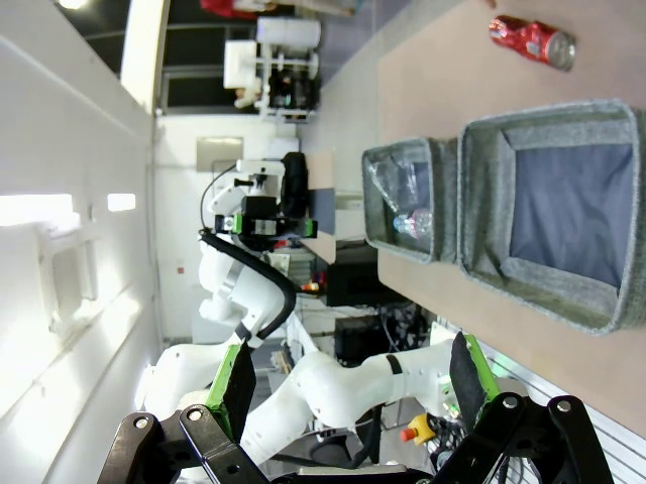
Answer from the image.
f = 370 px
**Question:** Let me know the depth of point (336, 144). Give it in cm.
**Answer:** 386 cm.

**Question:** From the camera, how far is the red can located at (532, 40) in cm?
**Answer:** 35 cm.

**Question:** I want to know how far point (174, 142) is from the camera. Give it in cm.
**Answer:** 519 cm.

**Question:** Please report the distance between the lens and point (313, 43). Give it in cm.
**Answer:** 385 cm.

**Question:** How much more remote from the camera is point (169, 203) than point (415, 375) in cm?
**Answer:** 445 cm.

